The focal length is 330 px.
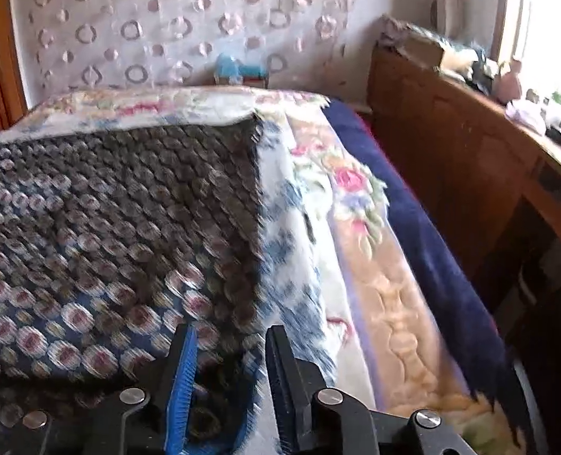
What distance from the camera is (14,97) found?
1.108 meters

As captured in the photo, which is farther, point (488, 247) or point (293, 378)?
point (488, 247)

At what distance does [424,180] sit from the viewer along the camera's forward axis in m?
1.614

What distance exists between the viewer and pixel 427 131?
157.2cm

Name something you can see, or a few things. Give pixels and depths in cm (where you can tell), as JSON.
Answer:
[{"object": "pink floral blanket", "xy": [366, 220]}, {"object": "cluttered wooden desk", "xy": [472, 167], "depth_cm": 129.2}, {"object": "blue-trimmed hem", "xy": [212, 453]}]

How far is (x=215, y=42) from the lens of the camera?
1.847 metres

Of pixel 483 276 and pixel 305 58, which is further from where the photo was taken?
pixel 305 58

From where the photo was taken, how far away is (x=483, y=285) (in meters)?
1.268

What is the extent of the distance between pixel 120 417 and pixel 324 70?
2284mm

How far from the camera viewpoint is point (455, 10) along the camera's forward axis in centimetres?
149.5

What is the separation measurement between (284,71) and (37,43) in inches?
66.78

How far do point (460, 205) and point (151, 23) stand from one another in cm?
197.8

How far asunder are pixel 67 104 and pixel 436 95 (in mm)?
1786

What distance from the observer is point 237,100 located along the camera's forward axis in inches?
55.21

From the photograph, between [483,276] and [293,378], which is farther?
[483,276]

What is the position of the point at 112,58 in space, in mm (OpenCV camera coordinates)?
(-1033, -1132, 1772)

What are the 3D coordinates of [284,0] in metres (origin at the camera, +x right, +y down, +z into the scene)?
(0.079, -1.395, 1.713)

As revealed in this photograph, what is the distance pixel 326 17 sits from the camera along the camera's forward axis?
1807 millimetres
